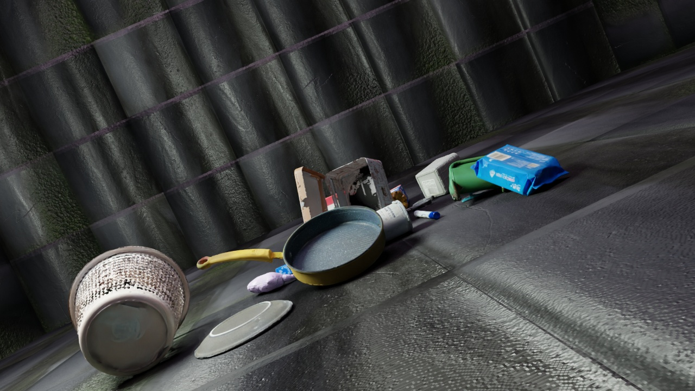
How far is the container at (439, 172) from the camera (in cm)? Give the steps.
Edges: (415, 179), (459, 158)
True size: about 13.4 cm
Size in the image = sqrt((459 - 415)^2 + (179 - 158)^2) = 49 px
Focal length: about 500 px
Depth = focal length * true size / size in the image = 500 * 13.4 / 49 = 136.7 cm
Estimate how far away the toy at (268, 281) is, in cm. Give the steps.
Edges: (248, 290), (292, 274)
True size: about 10.2 cm
Size in the image = sqrt((292 - 248)^2 + (290 - 274)^2) = 47 px
Depth = focal length * true size / size in the image = 500 * 10.2 / 47 = 108.5 cm
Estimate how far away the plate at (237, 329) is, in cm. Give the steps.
Edges: (194, 354), (291, 301)
True size: about 18.7 cm
Size in the image = sqrt((291 - 194)^2 + (354 - 301)^2) = 111 px
Depth = focal length * true size / size in the image = 500 * 18.7 / 111 = 84.2 cm
